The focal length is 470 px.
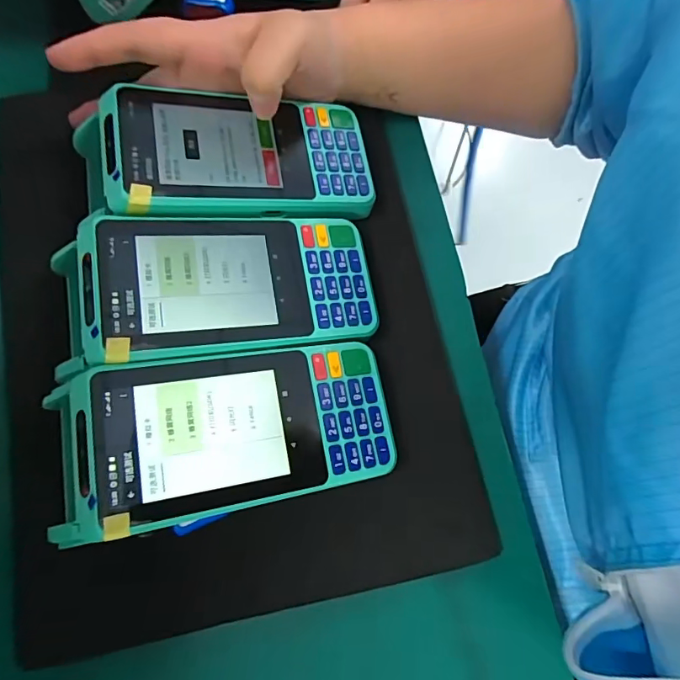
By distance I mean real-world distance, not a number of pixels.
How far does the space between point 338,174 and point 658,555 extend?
0.24m

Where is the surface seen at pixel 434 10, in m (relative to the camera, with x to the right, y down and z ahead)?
(0.058, -0.202, 0.290)

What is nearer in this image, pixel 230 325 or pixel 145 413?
pixel 145 413

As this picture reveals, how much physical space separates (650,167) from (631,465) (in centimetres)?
10.7

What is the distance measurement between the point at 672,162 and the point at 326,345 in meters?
0.16

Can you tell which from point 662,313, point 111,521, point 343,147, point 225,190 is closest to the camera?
point 662,313

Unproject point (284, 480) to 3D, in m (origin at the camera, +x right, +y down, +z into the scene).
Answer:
(-0.026, 0.066, 0.223)

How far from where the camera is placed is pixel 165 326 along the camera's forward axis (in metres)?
0.23

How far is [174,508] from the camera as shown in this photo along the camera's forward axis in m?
0.20

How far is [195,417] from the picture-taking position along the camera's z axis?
22.0cm

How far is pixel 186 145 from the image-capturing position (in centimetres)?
25.4

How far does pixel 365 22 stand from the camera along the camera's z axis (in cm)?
27.0

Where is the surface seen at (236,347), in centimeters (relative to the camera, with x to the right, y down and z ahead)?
(-5.1, 0.4, 23.4)

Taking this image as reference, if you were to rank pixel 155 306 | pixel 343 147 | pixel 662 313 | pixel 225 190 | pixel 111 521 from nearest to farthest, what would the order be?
pixel 662 313
pixel 111 521
pixel 155 306
pixel 225 190
pixel 343 147

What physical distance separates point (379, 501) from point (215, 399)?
10.3 cm

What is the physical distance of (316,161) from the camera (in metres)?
0.28

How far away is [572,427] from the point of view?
24.2 centimetres

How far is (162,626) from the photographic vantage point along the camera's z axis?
236 mm

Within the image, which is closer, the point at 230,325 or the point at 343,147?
the point at 230,325

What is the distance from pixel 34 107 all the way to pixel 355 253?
244 mm

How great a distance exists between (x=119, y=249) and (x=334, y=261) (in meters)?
0.11

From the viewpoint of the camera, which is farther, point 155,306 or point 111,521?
point 155,306

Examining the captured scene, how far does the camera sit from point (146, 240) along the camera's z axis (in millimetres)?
235
